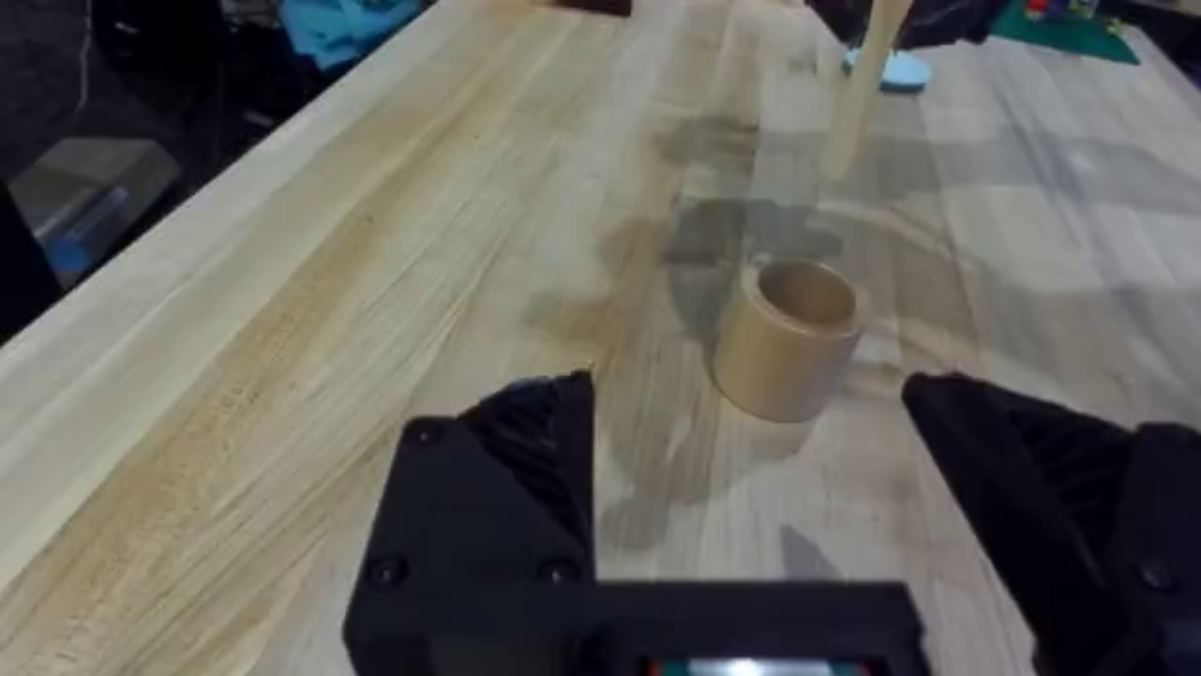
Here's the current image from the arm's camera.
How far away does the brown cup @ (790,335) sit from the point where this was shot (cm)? It's roughly 28.6 centimetres from the lens.
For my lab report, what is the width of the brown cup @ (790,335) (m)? About 0.057 metres across.
